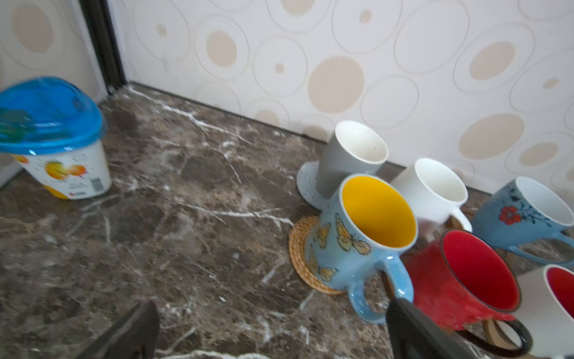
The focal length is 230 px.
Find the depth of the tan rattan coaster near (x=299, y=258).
311 mm

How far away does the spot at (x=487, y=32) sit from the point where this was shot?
385 mm

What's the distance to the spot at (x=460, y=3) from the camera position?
363 mm

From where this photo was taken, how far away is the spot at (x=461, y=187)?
360 mm

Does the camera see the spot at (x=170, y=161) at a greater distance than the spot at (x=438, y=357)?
yes

